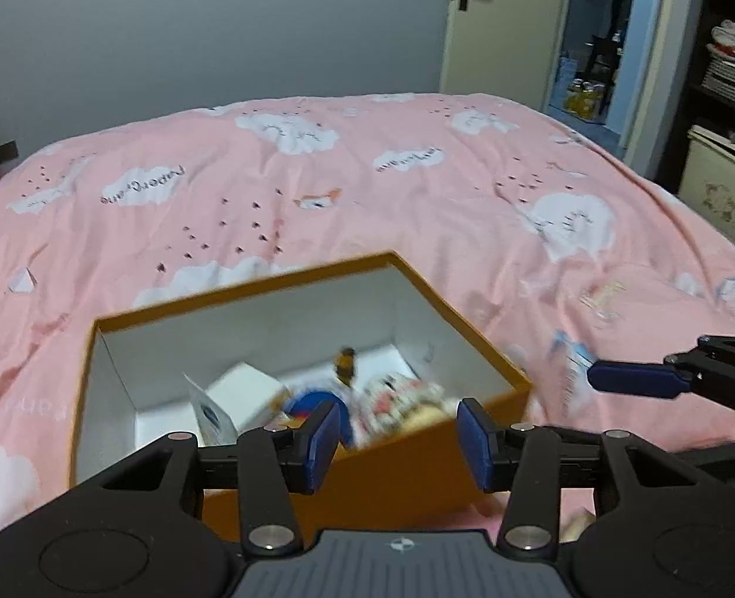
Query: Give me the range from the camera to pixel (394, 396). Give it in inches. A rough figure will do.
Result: 12 inches.
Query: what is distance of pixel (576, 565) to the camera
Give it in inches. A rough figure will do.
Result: 2 inches.
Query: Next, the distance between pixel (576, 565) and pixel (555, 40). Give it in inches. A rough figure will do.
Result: 113 inches.
